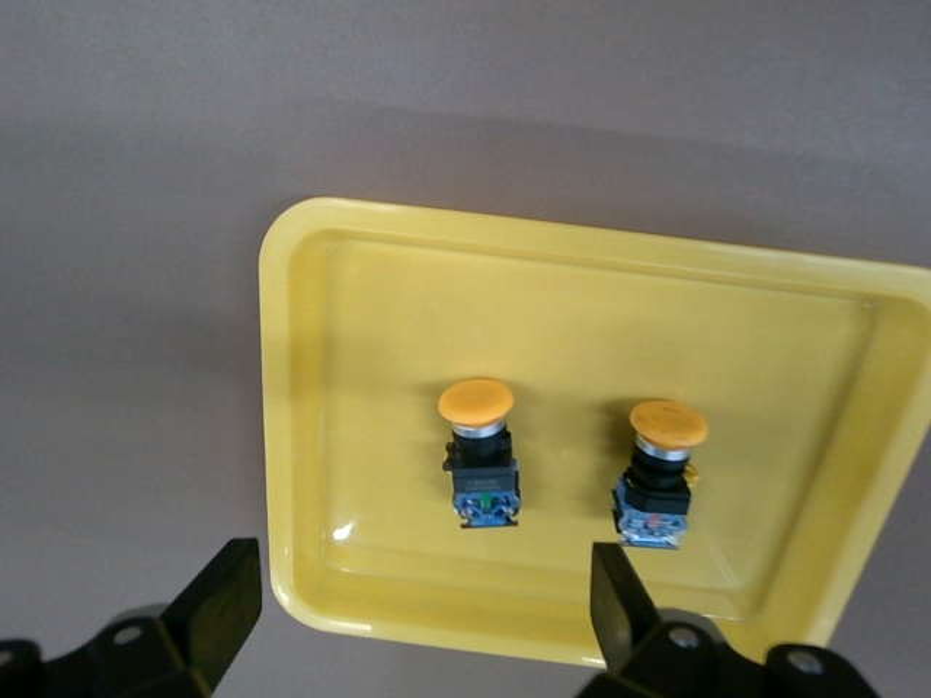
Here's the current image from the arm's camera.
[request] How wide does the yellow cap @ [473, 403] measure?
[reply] 3.8 centimetres
